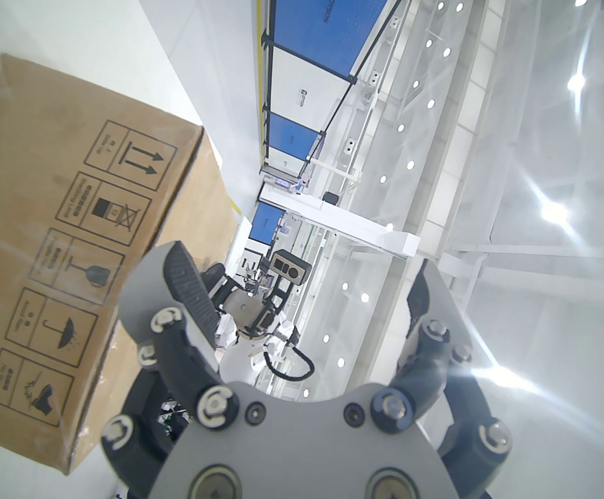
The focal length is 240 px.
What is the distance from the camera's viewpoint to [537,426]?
2688 mm

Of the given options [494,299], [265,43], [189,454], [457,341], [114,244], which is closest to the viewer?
[189,454]

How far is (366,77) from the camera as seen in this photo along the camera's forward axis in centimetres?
616.9

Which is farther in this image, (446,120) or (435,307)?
(446,120)

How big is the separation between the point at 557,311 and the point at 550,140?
9.046 ft

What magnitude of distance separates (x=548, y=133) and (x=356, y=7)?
4.021 metres

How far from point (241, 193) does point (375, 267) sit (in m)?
3.809

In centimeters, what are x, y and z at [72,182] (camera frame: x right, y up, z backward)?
(-14.3, 4.2, -13.9)

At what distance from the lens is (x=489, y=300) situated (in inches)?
152.70

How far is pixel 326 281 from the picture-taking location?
7275 mm

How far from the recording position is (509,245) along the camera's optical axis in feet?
12.403

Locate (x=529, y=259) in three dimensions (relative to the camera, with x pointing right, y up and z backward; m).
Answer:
(3.548, -0.165, -3.442)

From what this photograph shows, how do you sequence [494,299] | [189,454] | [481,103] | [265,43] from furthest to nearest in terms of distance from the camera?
[481,103], [494,299], [265,43], [189,454]

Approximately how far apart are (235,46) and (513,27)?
6662 millimetres

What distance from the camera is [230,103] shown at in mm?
2363

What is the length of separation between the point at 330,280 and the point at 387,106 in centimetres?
532.1

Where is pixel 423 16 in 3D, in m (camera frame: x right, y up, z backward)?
(3.428, 6.602, -6.060)

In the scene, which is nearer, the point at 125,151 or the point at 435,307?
the point at 435,307

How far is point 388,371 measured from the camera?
5.236 m

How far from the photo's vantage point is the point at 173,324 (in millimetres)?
78

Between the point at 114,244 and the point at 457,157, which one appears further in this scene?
the point at 457,157

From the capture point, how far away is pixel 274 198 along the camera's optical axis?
605.7 cm

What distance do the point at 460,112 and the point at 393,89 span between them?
7.834ft
